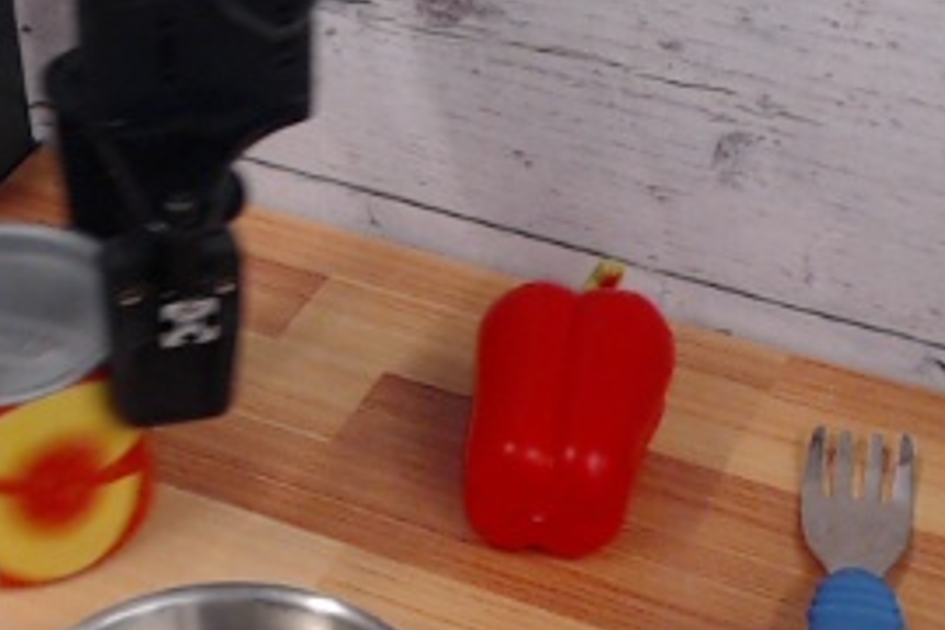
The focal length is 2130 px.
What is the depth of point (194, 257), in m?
0.421
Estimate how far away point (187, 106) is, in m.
0.436
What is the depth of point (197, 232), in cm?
41.3
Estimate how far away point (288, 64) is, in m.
0.436
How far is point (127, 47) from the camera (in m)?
0.423
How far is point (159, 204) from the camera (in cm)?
41.5
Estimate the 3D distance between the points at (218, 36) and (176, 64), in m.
0.010
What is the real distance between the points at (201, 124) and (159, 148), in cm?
1.2
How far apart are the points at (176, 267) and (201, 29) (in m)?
0.048
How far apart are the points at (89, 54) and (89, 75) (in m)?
0.007
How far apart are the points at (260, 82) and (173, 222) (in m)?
0.045
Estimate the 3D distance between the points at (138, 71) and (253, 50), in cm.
2.4
